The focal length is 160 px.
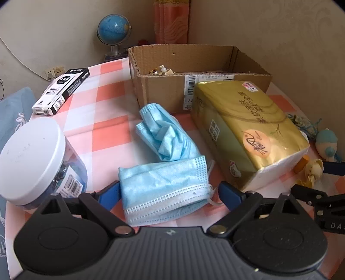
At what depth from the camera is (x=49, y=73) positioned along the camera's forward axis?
2.920 ft

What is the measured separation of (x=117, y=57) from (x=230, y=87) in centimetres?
90.8

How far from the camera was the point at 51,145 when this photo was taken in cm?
11.1

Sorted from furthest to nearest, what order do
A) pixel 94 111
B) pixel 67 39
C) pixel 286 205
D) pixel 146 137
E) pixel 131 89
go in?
pixel 67 39, pixel 131 89, pixel 94 111, pixel 146 137, pixel 286 205

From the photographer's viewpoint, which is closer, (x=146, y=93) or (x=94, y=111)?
(x=146, y=93)

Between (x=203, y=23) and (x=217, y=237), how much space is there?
77.0 cm

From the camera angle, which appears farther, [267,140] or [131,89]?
[131,89]

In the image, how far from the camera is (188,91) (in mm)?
205

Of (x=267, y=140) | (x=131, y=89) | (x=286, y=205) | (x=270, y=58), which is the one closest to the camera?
(x=286, y=205)

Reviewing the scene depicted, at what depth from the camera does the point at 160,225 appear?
13.4 cm

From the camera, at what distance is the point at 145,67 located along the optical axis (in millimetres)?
287

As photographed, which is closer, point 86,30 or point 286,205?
point 286,205

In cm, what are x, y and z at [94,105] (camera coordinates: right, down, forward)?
(-13.3, -6.8, 25.2)

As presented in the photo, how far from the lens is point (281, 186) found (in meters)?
0.16

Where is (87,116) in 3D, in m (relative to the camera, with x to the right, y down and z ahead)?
(-0.137, -0.047, 0.235)

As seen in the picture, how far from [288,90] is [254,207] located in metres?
0.37

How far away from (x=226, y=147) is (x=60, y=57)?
4.209ft

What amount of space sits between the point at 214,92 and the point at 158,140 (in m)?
0.08

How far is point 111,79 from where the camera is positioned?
30.7 cm

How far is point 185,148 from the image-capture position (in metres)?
0.15

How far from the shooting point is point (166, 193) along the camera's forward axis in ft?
0.41

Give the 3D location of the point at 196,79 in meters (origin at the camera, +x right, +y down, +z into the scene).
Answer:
(0.033, -0.084, 0.192)
